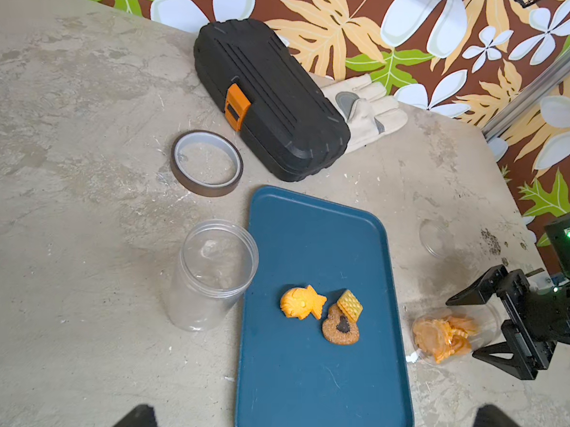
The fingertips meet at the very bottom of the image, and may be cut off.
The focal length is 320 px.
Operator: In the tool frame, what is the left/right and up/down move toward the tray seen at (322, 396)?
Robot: 8 mm to the right, then 226 mm down.
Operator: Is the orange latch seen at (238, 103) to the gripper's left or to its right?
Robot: Left.
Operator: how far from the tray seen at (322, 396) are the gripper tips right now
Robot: Approx. 297 mm.
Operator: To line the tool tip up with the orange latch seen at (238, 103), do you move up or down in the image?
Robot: Up.
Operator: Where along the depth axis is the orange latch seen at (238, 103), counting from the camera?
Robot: Approx. 442 mm.
